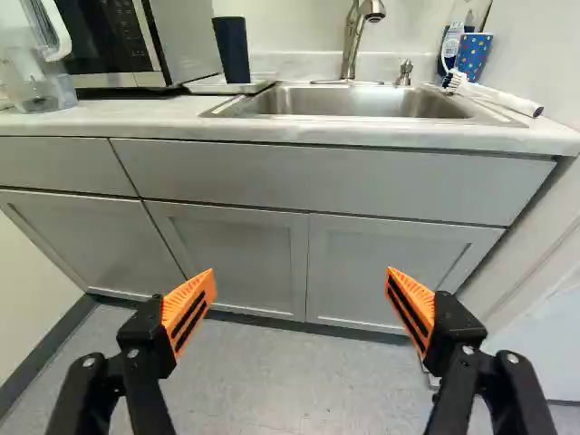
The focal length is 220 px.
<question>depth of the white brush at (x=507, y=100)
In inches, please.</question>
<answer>19 in.</answer>
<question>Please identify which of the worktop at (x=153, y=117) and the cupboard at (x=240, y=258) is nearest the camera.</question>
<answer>The worktop.</answer>
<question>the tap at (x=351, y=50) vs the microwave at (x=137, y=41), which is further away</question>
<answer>The tap.</answer>
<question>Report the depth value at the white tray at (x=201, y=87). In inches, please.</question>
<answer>24 in.</answer>
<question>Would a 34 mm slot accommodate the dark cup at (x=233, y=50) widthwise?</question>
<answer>No.</answer>
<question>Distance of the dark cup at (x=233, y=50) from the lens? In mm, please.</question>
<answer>585 mm.</answer>
